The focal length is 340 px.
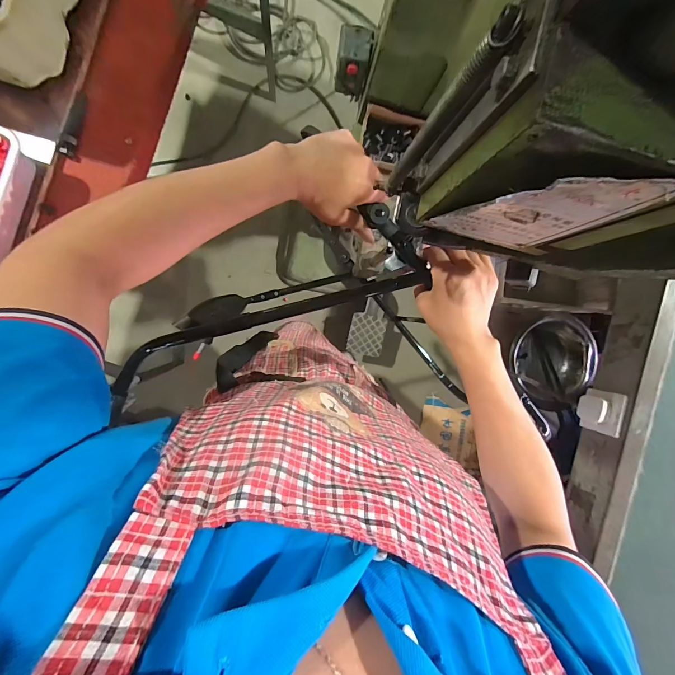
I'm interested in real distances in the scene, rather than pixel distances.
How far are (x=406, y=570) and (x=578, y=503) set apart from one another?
2.445 feet

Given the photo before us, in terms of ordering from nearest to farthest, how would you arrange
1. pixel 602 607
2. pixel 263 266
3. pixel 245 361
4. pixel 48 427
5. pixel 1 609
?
pixel 1 609 < pixel 48 427 < pixel 602 607 < pixel 245 361 < pixel 263 266

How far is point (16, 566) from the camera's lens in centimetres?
12.5

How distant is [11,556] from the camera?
126 millimetres

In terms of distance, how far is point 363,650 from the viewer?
0.14 metres

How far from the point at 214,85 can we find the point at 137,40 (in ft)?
2.91

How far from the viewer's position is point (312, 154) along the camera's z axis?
34.2 centimetres

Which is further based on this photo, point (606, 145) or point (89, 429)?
point (89, 429)

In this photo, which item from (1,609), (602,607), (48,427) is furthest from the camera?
(602,607)

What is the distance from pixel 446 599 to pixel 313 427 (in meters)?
0.12

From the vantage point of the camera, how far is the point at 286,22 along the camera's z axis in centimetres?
131.4

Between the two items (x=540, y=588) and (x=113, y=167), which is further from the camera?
(x=113, y=167)

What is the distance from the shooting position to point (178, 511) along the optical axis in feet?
0.52

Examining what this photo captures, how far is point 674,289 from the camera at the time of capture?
2.171 ft

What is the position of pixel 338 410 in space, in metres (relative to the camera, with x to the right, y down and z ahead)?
(0.001, 0.066, 0.309)

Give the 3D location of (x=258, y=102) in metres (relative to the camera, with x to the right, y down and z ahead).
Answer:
(-0.302, -0.904, 1.311)

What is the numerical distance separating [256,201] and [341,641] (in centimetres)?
33.8

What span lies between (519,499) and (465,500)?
0.429ft

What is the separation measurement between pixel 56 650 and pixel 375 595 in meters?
0.12

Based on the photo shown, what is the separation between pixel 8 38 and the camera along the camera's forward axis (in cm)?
44.4

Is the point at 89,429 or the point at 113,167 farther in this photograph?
the point at 113,167

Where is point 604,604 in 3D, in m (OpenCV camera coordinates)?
(0.199, 0.199, 0.255)

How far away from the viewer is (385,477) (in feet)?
0.75
